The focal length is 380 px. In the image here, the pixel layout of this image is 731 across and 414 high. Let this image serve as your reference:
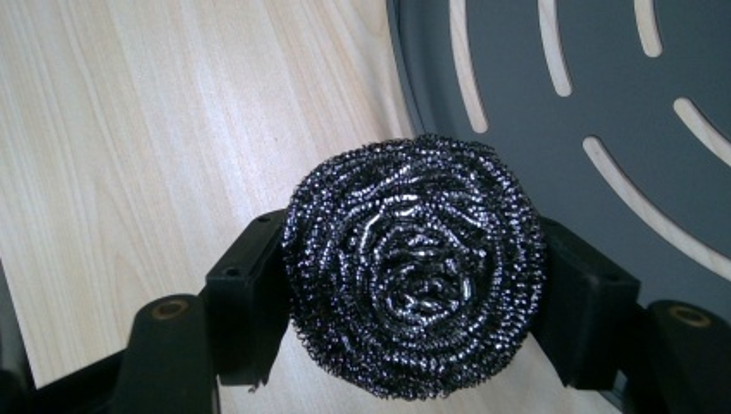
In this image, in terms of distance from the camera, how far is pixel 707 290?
0.515ft

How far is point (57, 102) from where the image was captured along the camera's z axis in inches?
8.18

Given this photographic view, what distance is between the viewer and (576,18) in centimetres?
16.9

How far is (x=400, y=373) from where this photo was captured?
0.217ft

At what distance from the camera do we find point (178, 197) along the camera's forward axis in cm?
19.5

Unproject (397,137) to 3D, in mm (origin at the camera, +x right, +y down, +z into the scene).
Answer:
(16, -33, 180)

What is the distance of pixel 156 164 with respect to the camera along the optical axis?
198 millimetres

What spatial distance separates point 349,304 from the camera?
64mm

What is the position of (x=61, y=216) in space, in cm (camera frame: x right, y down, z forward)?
(-16.7, 0.5, 20.4)

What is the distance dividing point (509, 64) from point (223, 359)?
0.552 feet

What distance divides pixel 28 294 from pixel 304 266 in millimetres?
225

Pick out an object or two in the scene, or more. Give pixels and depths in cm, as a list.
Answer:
- dark slotted corner shelf [561,112]: 16.9 cm

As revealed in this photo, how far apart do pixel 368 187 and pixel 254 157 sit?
0.140 meters

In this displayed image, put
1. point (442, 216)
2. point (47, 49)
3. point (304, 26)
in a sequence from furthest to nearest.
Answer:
point (47, 49)
point (304, 26)
point (442, 216)

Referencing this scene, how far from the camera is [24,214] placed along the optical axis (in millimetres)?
207

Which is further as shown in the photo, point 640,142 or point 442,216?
point 640,142

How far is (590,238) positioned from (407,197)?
5.51 inches
